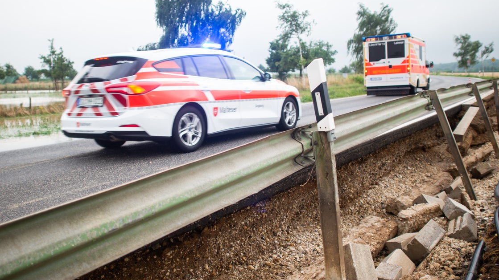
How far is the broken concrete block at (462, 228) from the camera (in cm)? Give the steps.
Edges: (448, 228), (477, 228)
Physical span ≈ 26.4 cm
Span in the image = 477 − 448 = 29 px
Focal length ≈ 370 px
Depth = focal length × physical span ÷ span in the image = 370 × 26.4 ÷ 29 = 336.8 cm
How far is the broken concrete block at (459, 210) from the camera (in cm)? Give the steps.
Edges: (445, 201), (473, 217)
Physical span ≈ 33.4 cm
Span in the image = √((473 − 445)² + (217 − 201)²) = 32 px
Depth = focal length × physical span ÷ span in the image = 370 × 33.4 ÷ 32 = 386.2 cm
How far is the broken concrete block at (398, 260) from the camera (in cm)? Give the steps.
Edges: (389, 254), (413, 271)
Physical span ≈ 23.3 cm
Span in the image = √((413 − 389)² + (271 − 254)²) = 29 px
Depth = focal length × physical span ÷ span in the image = 370 × 23.3 ÷ 29 = 297.3 cm
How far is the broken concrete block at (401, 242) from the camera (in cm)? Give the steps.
Edges: (385, 246), (417, 232)
Physical span ≈ 30.6 cm
Span in the image = √((417 − 385)² + (246 − 232)²) = 35 px
Depth = focal length × physical span ÷ span in the image = 370 × 30.6 ÷ 35 = 323.5 cm
